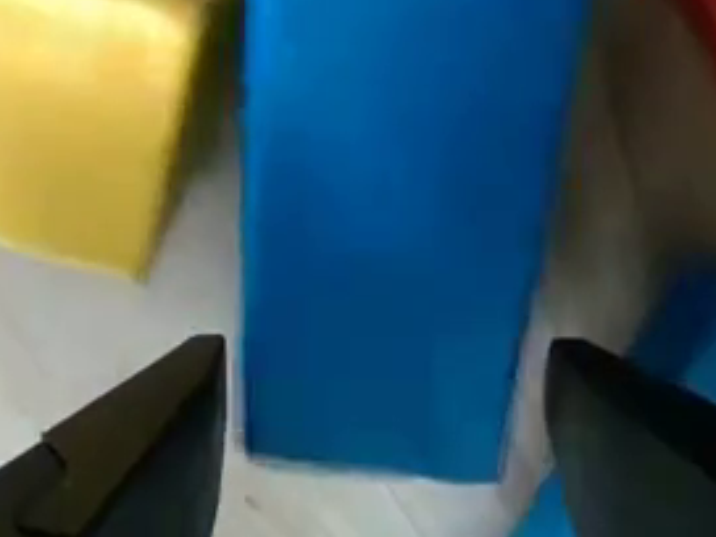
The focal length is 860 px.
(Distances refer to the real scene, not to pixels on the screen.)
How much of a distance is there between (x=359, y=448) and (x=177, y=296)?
0.116ft

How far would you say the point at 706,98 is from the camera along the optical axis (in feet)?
0.344

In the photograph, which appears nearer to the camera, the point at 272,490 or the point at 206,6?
the point at 206,6

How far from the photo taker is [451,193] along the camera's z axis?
0.281 ft

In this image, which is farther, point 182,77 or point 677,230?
point 677,230

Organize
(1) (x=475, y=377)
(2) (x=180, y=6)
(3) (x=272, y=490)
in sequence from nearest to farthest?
(2) (x=180, y=6), (1) (x=475, y=377), (3) (x=272, y=490)

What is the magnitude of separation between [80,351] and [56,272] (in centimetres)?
1.3

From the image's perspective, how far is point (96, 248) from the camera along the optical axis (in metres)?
0.081

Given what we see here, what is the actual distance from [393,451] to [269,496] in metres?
0.042

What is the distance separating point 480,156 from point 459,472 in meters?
0.038

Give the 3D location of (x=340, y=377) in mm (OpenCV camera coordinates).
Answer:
(-2, 12, 94)

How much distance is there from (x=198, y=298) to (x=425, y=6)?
0.056 meters

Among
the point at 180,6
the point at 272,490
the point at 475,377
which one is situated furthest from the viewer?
the point at 272,490

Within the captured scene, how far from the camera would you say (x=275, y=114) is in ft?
0.270

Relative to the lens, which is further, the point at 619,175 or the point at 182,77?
the point at 619,175

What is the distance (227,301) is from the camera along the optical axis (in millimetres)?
118

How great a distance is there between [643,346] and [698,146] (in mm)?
28

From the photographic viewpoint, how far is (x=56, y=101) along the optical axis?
0.074m

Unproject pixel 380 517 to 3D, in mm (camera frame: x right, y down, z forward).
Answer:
(3, 39, 136)

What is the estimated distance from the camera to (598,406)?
0.297 feet

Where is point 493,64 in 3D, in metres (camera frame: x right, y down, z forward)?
(0.013, -0.019, 0.081)

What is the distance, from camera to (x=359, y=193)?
8.6 centimetres

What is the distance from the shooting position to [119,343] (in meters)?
0.121
